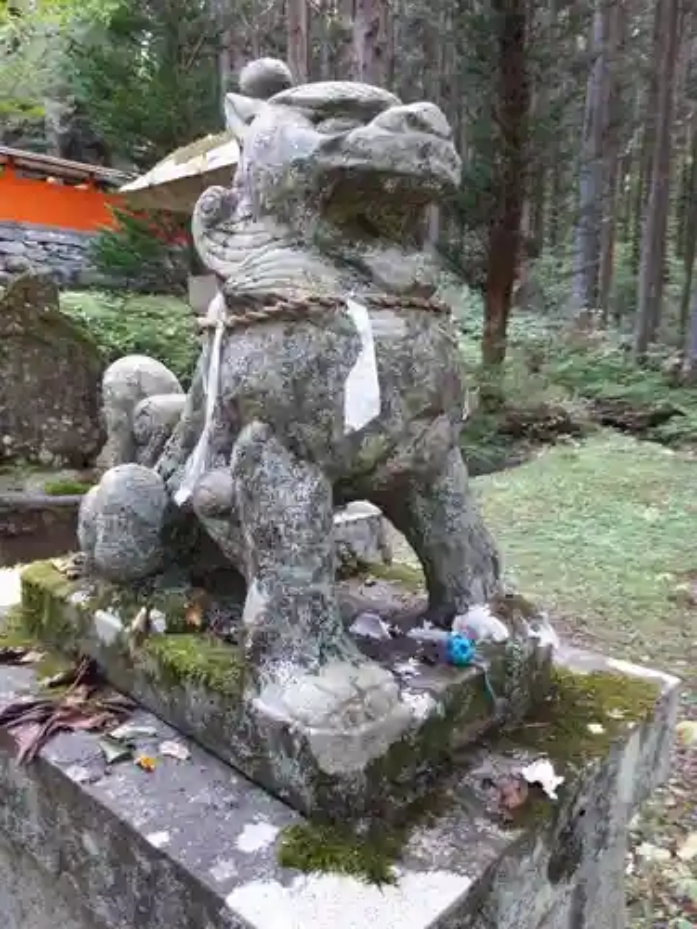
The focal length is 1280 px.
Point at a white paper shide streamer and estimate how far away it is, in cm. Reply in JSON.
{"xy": [210, 405], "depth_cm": 151.5}
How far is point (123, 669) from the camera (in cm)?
163.8
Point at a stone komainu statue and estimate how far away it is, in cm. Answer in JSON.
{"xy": [303, 374], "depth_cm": 141.3}
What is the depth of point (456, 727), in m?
1.501
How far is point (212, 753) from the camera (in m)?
1.509
